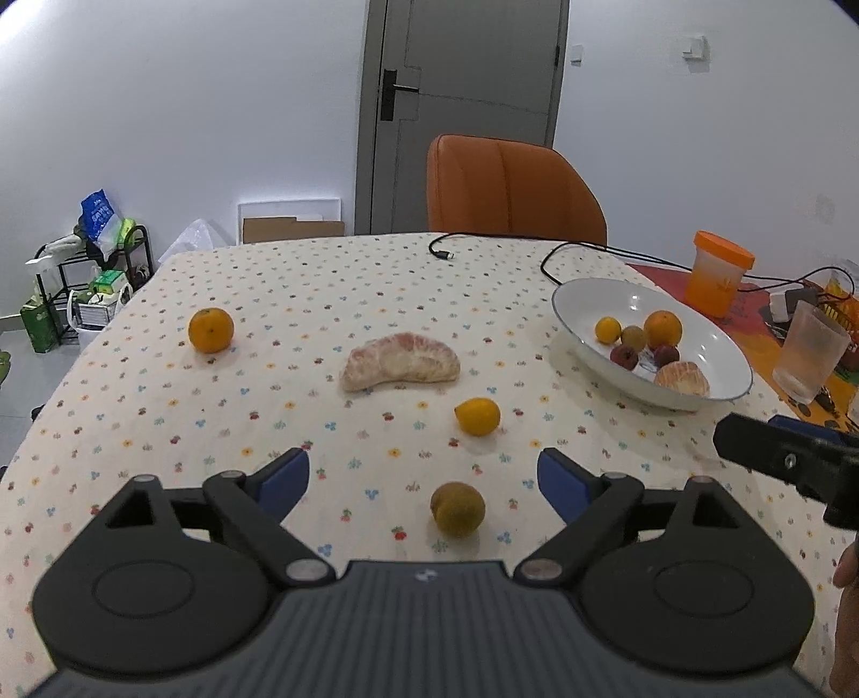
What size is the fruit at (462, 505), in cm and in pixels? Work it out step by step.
Physical size ~ 2.5 cm
Edges: (434, 519), (482, 497)
Apparent size = sqrt((482 - 434)**2 + (519 - 497)**2) = 53 px
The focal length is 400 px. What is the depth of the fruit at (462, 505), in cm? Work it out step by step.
Distance from the camera = focal length * physical size / apparent size = 400 * 2.5 / 53 = 18.9 cm
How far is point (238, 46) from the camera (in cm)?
112.4
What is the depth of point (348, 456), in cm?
22.6
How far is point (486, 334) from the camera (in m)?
0.351
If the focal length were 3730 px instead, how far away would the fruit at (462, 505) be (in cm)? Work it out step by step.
Distance from the camera = focal length * physical size / apparent size = 3730 * 2.5 / 53 = 175.9 cm
